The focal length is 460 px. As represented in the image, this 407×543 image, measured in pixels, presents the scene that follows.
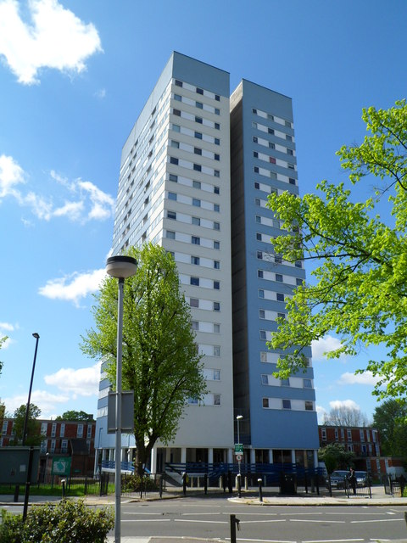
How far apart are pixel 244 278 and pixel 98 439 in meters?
28.6

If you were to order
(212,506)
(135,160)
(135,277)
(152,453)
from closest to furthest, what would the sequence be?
(212,506), (135,277), (152,453), (135,160)

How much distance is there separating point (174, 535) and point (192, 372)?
19.8 meters

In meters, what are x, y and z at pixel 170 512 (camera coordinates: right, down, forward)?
(-1.28, 9.49, 18.03)

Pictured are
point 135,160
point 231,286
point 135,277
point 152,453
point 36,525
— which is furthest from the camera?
point 135,160

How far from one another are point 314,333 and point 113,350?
1873cm

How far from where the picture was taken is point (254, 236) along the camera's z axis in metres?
53.6

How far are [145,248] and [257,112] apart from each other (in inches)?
1360

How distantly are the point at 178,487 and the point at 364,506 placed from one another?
48.8 ft

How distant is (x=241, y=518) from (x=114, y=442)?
124 feet

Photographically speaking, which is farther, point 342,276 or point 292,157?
point 292,157

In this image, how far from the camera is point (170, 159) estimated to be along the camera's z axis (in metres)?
51.3

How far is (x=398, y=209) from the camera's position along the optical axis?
1584cm

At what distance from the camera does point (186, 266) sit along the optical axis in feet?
157

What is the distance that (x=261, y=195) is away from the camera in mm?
56250

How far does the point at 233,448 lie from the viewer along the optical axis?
145ft

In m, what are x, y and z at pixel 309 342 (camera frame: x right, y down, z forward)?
(3.61, 2.41, 15.58)

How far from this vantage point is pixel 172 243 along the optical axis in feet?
156

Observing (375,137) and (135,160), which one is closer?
(375,137)

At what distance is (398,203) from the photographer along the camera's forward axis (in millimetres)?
15773

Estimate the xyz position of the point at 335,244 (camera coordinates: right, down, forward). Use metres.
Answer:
(4.17, -0.85, 14.52)

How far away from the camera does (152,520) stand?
15742 millimetres

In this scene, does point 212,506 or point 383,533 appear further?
point 212,506
